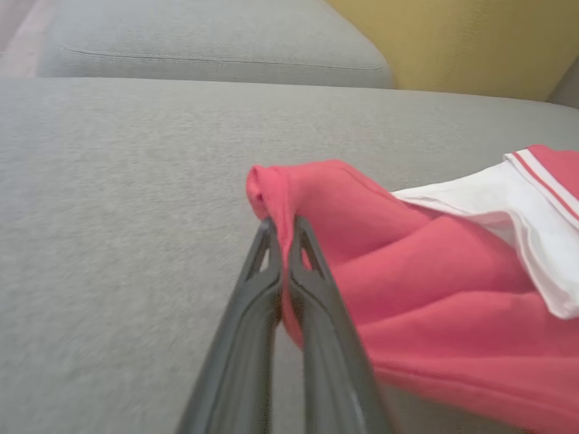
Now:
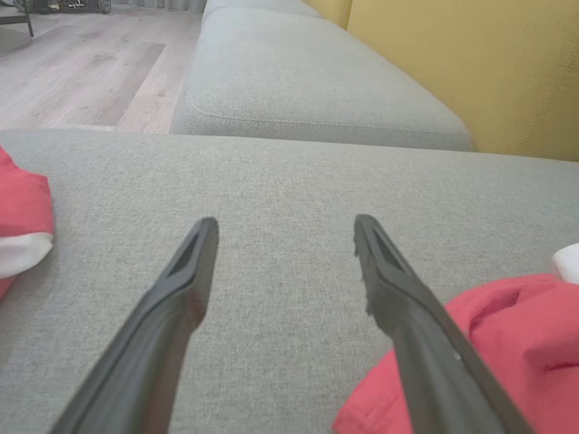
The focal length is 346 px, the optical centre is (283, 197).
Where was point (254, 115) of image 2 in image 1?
[138, 50]
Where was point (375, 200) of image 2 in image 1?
[269, 153]
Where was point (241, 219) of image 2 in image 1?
[75, 194]
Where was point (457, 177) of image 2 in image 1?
[369, 119]
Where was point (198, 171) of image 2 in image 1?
[26, 128]
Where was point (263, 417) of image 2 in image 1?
out of view
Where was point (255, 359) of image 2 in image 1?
[60, 412]
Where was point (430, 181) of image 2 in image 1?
[338, 124]
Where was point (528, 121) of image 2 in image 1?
[449, 54]
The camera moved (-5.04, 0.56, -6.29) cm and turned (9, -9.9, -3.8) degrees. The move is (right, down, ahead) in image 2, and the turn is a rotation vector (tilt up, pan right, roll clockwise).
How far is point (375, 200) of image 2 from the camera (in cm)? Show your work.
Same point in image 1: (269, 153)
Lens distortion: small
Corrected for the turn = (269, 153) rotated by (-9, 9.9, 3.8) degrees = (330, 209)
Parallax in x = 330 − 375 = -45 px
Pixels from centre = 330 − 283 = 47 px
Depth = (focal length × move right − pixels from centre × move ahead) ÷ parallax = (346 × (-5.04) − 47 × (-6.29)) ÷ (-45) = (-1743.84 − (-295.63)) ÷ (-45) = -1448.21 ÷ (-45) = 32.2 cm
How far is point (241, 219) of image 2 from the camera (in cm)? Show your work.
Same point in image 1: (75, 194)
Lens distortion: small
Corrected for the turn = (75, 194) rotated by (-9, 9.9, 3.8) degrees = (147, 236)
Parallax in x = 147 − 241 = -94 px
Pixels from centre = 147 − 283 = -136 px
Depth = (focal length × move right − pixels from centre × move ahead) ÷ parallax = (346 × (-5.04) − (-136) × (-6.29)) ÷ (-94) = (-1743.84 − 855.44) ÷ (-94) = -2599.28 ÷ (-94) = 27.7 cm
